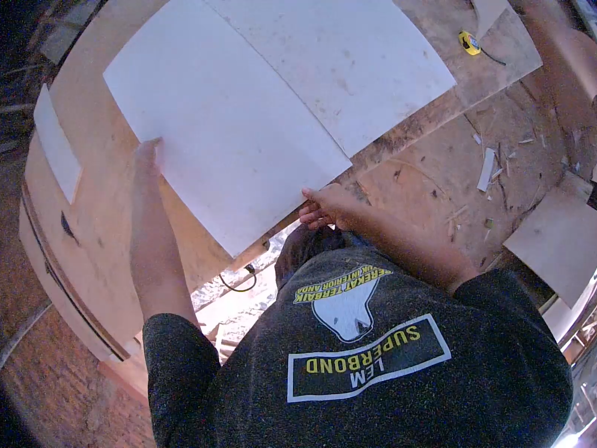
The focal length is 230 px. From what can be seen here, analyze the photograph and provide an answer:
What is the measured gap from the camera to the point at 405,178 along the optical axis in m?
1.299

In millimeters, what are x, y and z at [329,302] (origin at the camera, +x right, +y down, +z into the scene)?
(37, 97, 273)

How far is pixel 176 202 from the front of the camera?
21.47 inches

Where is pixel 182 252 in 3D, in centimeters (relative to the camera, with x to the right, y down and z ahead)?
(-32.3, 7.8, 57.8)

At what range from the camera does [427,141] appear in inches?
47.54

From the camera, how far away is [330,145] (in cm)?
46.6

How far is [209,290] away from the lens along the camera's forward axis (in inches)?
62.39

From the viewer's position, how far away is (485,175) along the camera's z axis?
3.960 ft

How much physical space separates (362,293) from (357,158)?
13.14 inches

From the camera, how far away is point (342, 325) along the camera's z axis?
229 millimetres

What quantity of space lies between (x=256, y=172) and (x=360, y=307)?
1.148 ft

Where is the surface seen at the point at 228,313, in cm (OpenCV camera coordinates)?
(-55.6, 69.1, 164.1)

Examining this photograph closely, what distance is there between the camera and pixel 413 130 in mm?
460

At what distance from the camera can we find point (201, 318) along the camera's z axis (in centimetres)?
161.3
